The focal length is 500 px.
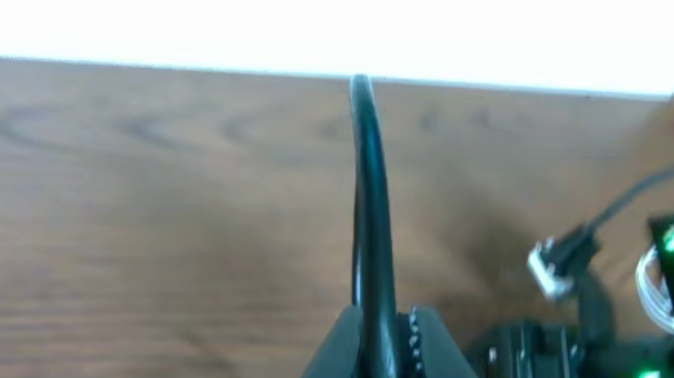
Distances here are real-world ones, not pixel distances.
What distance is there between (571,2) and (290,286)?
52.3 centimetres

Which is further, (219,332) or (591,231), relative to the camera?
(219,332)

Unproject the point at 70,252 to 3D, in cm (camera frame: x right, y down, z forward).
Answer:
(-21.3, 5.1, 42.9)

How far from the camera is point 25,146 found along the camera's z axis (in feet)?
1.568

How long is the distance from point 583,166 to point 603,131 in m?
0.114

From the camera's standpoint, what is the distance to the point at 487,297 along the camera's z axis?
0.497 meters

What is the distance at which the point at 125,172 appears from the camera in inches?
19.13

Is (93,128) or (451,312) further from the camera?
(93,128)

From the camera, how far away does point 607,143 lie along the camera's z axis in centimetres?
71.4

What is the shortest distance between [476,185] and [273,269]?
0.270 meters

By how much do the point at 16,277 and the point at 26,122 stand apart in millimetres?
164

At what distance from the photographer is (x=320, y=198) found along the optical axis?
0.522 meters

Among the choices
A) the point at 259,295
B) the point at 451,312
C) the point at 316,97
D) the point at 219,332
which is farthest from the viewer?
the point at 316,97

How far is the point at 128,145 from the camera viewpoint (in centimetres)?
50.5

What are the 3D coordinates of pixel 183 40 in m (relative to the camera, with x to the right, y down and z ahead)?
(-0.168, -0.165, 0.566)

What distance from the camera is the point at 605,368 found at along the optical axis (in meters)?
0.288

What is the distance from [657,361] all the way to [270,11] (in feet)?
1.593

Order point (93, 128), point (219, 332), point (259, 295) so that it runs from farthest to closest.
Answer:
point (93, 128)
point (259, 295)
point (219, 332)

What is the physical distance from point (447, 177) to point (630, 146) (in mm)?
358

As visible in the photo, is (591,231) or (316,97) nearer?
(591,231)

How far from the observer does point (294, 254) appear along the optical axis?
476 mm

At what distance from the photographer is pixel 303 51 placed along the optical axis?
60.9cm

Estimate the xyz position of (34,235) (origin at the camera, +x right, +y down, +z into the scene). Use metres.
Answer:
(-0.241, 0.037, 0.430)
